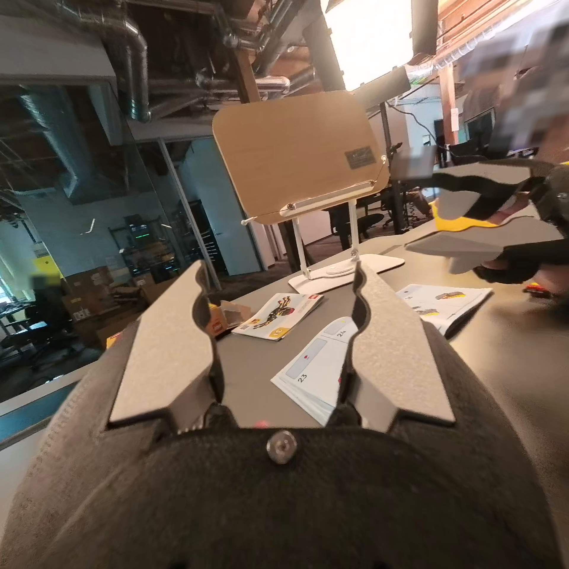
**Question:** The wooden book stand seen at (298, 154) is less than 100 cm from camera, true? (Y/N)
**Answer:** Y

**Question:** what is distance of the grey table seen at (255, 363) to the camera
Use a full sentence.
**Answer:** From the lens, the grey table seen at (255, 363) is about 28.9 cm away.

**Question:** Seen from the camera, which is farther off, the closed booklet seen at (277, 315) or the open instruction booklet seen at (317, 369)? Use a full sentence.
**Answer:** Of the pair the closed booklet seen at (277, 315) and the open instruction booklet seen at (317, 369), the one farther out is the closed booklet.

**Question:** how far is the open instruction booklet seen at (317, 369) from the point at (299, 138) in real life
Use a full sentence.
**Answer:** The segment joining the point at (299, 138) and the open instruction booklet seen at (317, 369) has a length of 45.0 cm.

